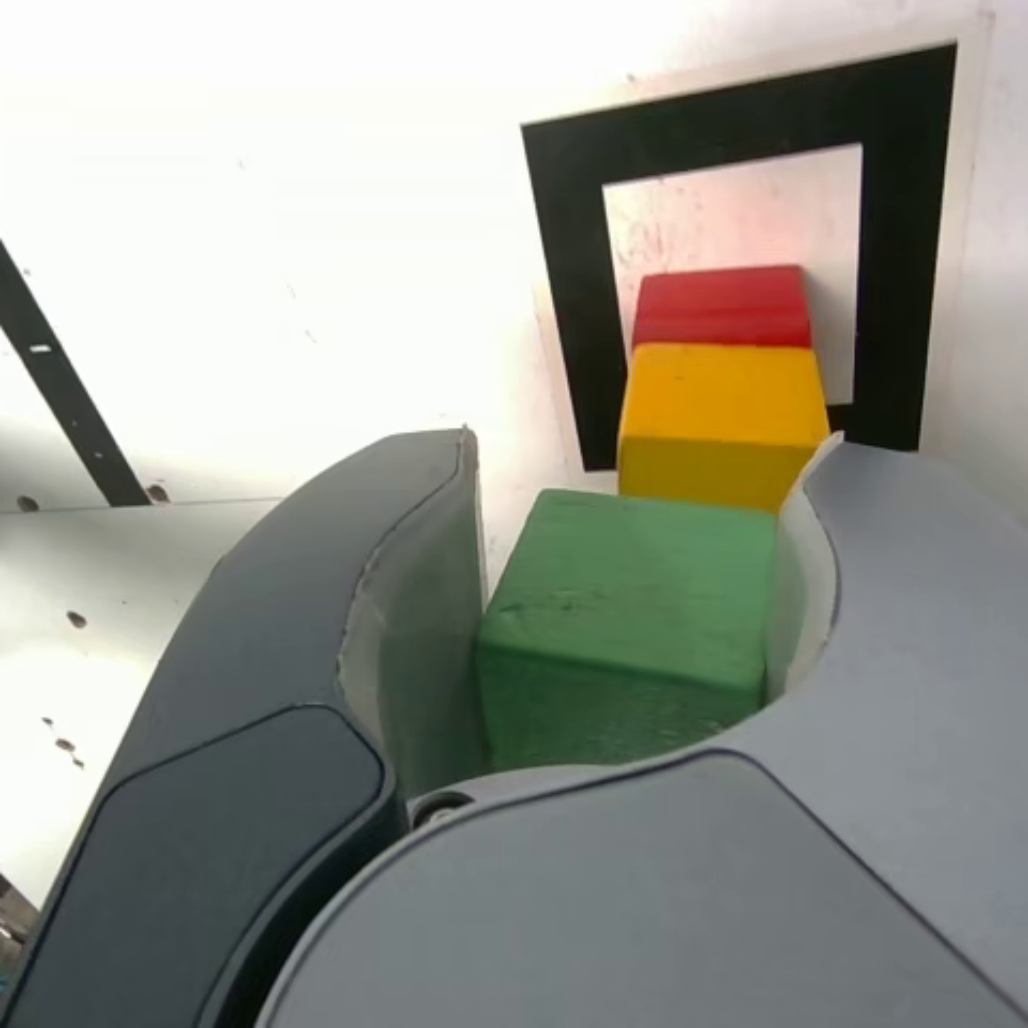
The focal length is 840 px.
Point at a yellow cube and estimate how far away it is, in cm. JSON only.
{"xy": [722, 422], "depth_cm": 16.4}
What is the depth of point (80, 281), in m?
0.27
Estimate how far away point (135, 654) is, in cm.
38.9
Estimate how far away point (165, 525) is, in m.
0.33
